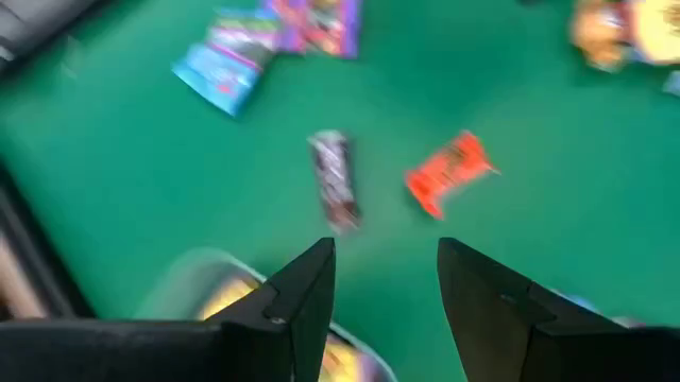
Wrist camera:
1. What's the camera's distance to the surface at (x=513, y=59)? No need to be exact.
It's about 29 centimeters away.
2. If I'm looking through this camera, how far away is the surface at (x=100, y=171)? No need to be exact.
About 29 centimeters from the camera.
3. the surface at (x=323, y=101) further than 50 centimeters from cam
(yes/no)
no
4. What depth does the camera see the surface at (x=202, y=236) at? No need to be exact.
That's 28 centimeters.
